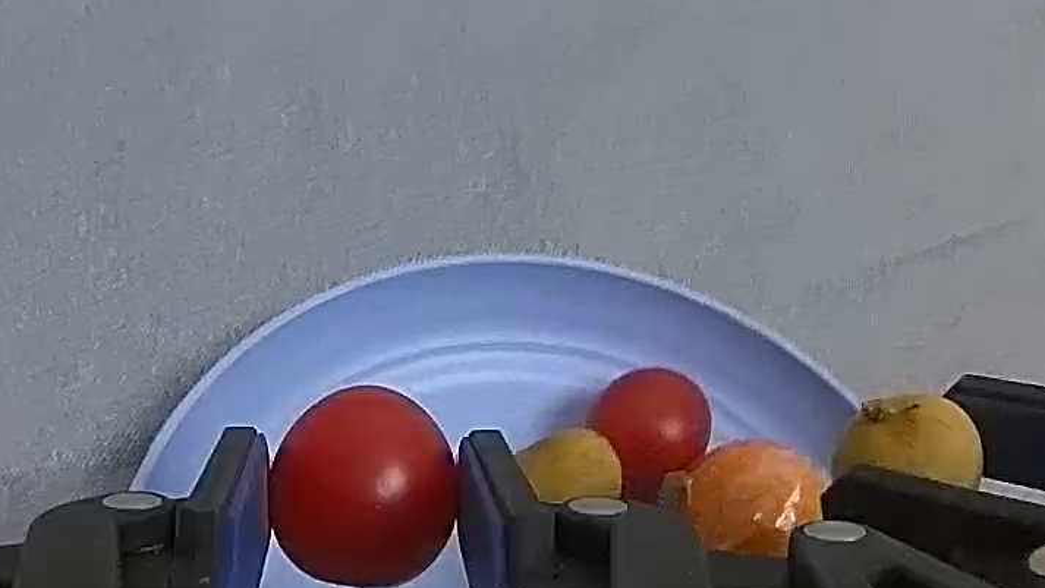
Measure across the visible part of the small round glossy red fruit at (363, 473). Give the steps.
Real size: about 2.8 cm
Opposite edges: (363, 386), (363, 585)
Apparent size = 585 - 386 = 199 px
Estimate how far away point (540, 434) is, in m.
0.27
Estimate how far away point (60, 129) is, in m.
0.31
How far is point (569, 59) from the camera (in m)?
0.37
